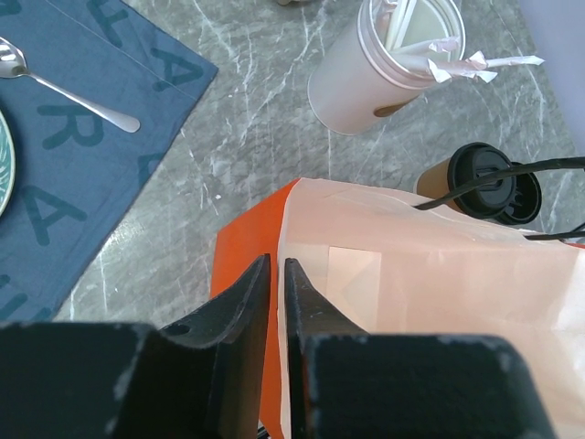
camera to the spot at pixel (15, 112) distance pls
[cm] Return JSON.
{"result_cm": 35}
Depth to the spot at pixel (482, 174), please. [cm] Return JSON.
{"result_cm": 39}
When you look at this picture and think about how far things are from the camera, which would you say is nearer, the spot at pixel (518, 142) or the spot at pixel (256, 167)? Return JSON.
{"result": "spot at pixel (256, 167)"}
